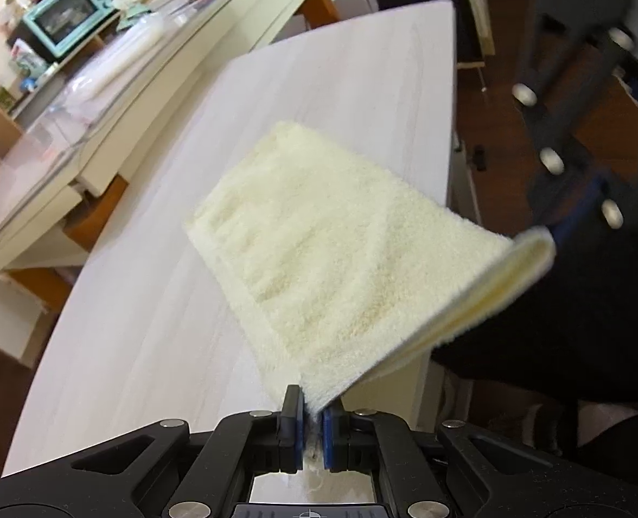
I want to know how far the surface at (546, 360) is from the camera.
~33.8 centimetres
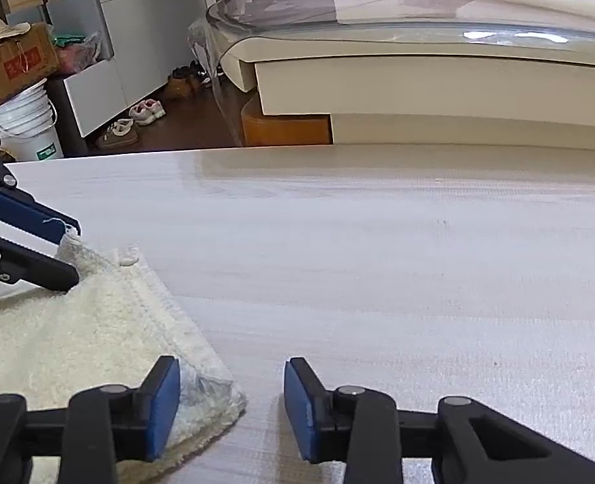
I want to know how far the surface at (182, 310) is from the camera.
~21.1 centimetres
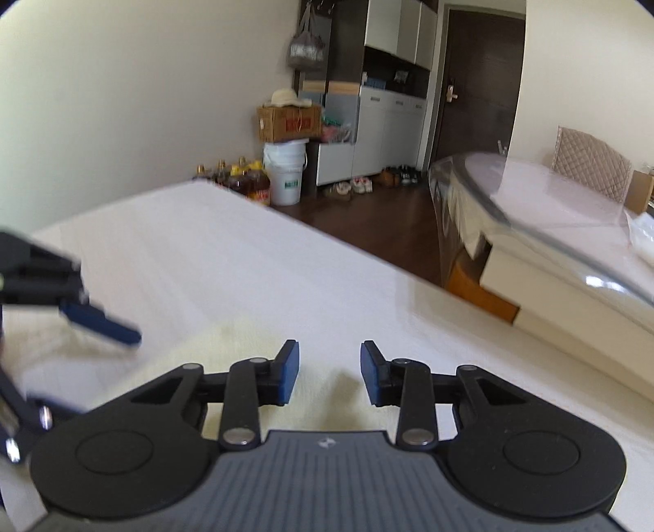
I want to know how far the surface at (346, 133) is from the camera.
~217.6 centimetres
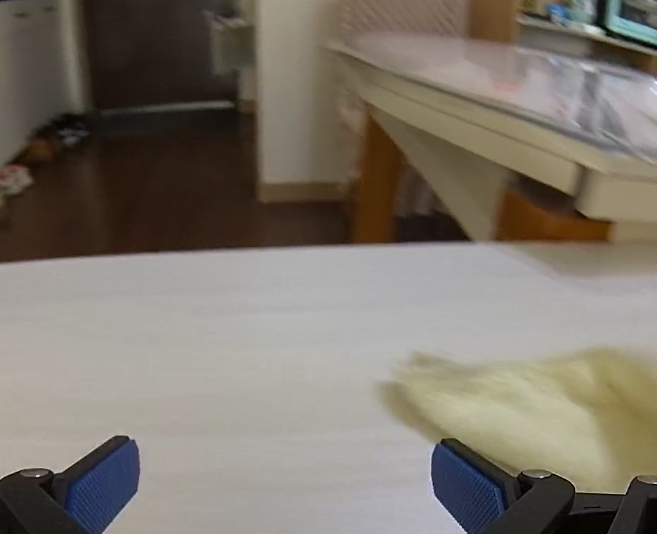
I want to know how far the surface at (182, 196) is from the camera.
~203.5 centimetres
